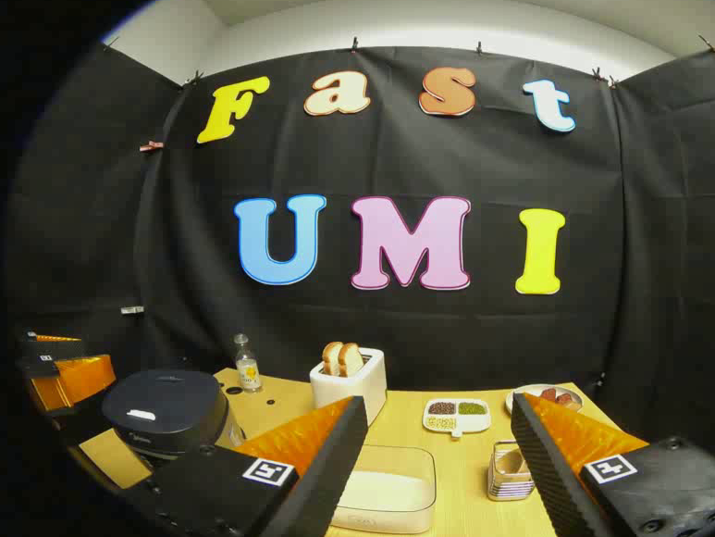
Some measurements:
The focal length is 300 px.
The holder at <511, 473> closer than the rice box at <386, 487>? Return a boolean. Answer: True
Is pixel <542, 162> at a shallower depth than pixel <283, 410>? Return a boolean. Answer: False
Which one's nearer, pixel <271, 146> or pixel <579, 266>? Answer: Pixel <579, 266>.
Is the gap between the camera and pixel <348, 268> smaller than 0.61 m? Return a boolean. Answer: False
what depth is pixel <539, 223> at
Measure in meters. Answer: 0.832 m.
What's the depth to pixel <640, 306>? Measure in meters. Answer: 0.682 m.
